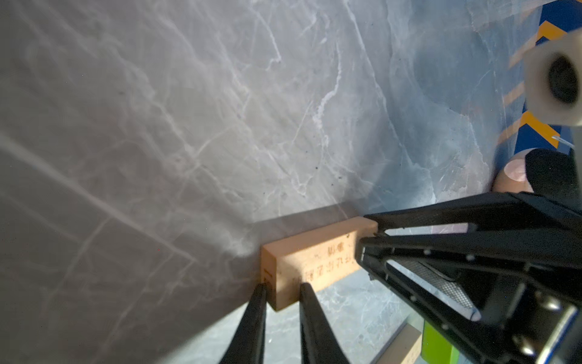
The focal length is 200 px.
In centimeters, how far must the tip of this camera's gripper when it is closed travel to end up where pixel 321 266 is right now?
2.4

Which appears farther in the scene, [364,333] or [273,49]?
[364,333]

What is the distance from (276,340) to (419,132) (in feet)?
0.589

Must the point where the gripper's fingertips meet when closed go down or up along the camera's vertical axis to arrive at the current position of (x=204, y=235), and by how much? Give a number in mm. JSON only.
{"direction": "up", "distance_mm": 30}

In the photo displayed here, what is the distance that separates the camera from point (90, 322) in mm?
65

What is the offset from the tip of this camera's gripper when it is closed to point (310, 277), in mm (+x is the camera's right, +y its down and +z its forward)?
(14, -6, 5)

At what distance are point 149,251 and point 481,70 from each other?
35.1 cm

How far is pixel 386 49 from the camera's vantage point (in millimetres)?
131

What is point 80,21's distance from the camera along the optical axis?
5.5 centimetres

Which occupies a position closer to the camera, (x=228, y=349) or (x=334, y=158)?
(x=228, y=349)

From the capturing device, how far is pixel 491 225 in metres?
0.114

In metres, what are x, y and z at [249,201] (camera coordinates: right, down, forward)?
(-0.015, 0.010, 0.091)

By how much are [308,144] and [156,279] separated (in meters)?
0.084

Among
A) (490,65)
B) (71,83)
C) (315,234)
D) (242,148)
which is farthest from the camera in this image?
(490,65)

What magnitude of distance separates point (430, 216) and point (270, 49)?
0.123 m

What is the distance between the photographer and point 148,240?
7.1 centimetres

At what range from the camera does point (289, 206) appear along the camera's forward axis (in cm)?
10.4

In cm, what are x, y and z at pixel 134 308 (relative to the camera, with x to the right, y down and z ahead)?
(-5.2, 4.3, 7.2)

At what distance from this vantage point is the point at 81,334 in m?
0.064

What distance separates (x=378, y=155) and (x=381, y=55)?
5.9 cm

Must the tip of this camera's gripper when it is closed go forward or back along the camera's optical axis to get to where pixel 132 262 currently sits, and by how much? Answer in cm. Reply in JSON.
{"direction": "back", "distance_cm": 2.5}

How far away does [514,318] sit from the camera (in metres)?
0.086

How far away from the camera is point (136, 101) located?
0.064m

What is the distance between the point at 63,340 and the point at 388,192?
7.05 inches

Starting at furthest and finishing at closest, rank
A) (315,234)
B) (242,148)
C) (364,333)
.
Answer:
(364,333) → (315,234) → (242,148)

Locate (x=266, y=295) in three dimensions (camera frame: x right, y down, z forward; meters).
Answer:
(-0.008, 0.051, 0.094)

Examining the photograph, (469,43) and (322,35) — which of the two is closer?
(322,35)
